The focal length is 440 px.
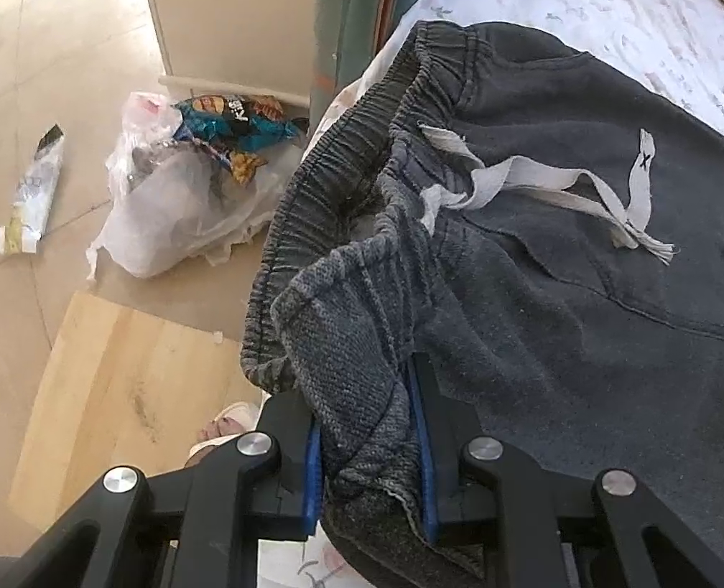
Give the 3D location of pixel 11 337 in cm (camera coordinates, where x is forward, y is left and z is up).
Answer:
(63.7, 65.3, -10.1)

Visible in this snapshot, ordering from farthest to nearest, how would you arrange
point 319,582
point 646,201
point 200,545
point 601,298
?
point 646,201 > point 601,298 > point 319,582 > point 200,545

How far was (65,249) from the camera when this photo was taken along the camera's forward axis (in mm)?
711

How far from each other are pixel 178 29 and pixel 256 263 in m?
0.435

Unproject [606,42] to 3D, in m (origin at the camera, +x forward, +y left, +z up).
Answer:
(0.381, -0.275, 0.274)

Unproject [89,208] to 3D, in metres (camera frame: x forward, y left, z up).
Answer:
(0.748, 0.541, 0.156)

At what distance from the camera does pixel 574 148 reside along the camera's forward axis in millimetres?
294

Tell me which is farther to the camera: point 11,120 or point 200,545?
point 11,120

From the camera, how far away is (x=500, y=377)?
222 millimetres

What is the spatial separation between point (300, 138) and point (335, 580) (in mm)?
683

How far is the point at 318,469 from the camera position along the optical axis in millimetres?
79

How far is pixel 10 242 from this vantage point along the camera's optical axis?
2.185 ft

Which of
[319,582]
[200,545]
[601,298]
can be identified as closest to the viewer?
[200,545]

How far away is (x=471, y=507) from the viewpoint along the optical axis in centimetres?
6.7

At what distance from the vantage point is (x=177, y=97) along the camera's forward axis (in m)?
0.756

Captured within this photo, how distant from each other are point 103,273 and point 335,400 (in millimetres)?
765

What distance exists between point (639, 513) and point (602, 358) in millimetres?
202

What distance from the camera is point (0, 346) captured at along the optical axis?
62.7cm

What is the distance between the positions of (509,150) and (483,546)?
264 mm

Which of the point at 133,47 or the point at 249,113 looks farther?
the point at 133,47

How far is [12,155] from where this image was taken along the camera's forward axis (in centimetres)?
77.4

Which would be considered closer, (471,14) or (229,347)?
(471,14)

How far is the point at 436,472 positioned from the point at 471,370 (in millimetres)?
149
